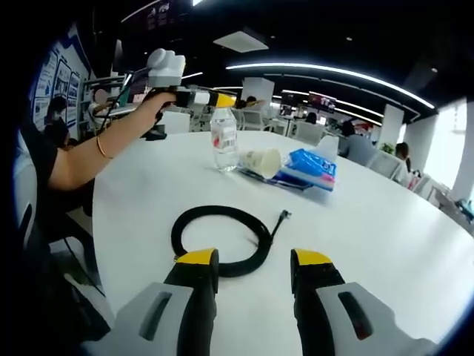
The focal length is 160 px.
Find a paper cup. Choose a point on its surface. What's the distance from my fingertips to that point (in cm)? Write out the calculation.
Where the fingertips would meet: pixel (263, 245), depth: about 12.8 cm
Paper cup: pixel (262, 162), depth: about 35.3 cm
Ahead = object depth - fingertip depth = 35.3 - 12.8 = 22.5 cm
Right of the fingertips: about 1.6 cm
Down from the fingertips: about -9.6 cm
Straight-line distance = sqrt(ahead^2 + right^2 + down^2) = sqrt(22.5^2 + 1.6^2 + (-9.6)^2) = 24.5 cm
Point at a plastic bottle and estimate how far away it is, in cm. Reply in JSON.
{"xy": [223, 120], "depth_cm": 30.7}
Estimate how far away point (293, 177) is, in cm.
34.8
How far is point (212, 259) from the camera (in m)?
0.092
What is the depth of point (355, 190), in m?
0.439
